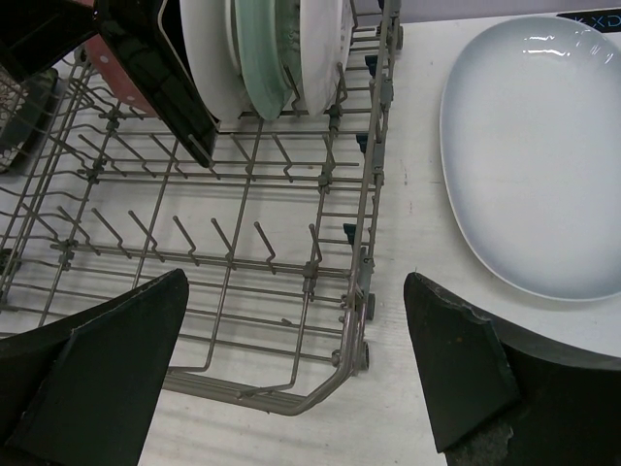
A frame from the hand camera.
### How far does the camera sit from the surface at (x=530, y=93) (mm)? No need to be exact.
approx. 413 millimetres

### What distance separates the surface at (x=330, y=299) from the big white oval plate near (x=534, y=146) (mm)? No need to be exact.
approx. 267 millimetres

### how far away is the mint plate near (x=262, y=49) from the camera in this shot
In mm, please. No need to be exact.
approx. 316 millimetres

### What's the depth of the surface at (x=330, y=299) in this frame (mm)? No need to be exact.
approx. 391 millimetres

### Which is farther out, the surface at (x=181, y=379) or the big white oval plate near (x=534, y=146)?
the big white oval plate near (x=534, y=146)

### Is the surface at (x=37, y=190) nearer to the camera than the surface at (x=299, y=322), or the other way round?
the surface at (x=299, y=322)

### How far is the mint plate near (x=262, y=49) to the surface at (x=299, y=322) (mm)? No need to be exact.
approx. 260 millimetres

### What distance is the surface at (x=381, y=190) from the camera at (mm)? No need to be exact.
approx. 426 millimetres

